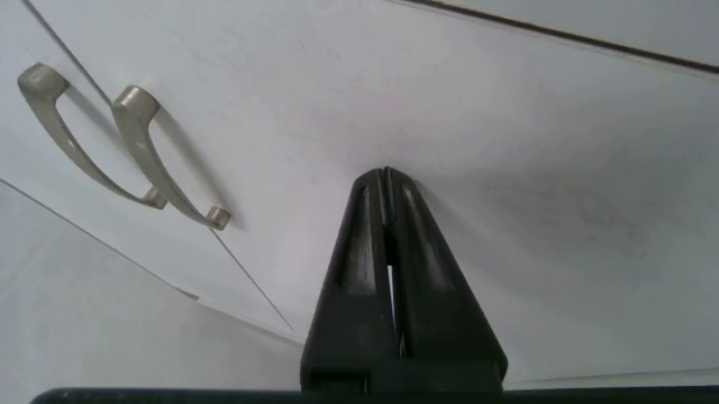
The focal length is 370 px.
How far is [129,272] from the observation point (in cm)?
88.8

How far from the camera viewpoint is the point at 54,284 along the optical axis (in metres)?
0.882

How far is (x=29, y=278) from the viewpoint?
89.0cm

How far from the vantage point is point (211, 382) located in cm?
77.4

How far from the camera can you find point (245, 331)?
0.824 metres
